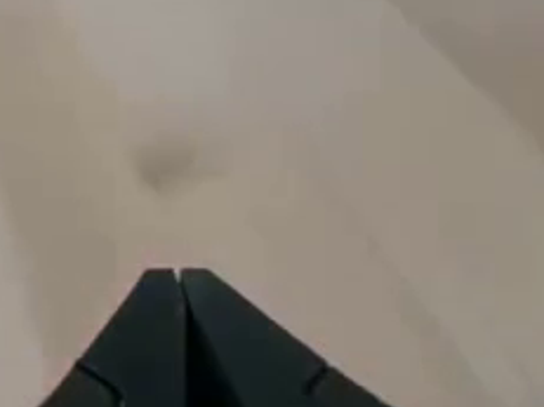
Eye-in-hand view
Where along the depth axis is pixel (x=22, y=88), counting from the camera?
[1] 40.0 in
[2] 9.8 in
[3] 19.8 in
2
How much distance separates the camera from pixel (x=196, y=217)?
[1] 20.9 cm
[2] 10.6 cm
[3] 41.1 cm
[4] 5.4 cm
1
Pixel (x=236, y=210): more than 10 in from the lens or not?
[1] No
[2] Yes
1
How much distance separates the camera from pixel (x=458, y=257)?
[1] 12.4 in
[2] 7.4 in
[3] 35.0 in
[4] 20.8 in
2
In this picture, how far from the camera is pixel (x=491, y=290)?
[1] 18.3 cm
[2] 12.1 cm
1
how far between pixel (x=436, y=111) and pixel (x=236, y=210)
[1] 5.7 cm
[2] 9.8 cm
1
